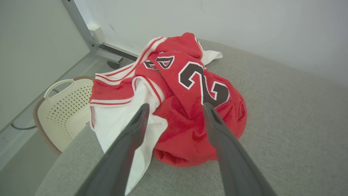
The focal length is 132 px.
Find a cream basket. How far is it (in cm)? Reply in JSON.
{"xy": [62, 109], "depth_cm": 54.7}
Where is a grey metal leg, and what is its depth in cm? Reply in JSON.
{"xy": [81, 27], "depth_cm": 63.3}
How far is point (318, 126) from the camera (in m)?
0.193
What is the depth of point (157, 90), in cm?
18.0
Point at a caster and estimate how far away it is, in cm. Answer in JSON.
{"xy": [112, 64], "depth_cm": 75.3}
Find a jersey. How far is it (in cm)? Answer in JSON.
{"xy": [190, 122], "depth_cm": 18.2}
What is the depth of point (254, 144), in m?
0.181
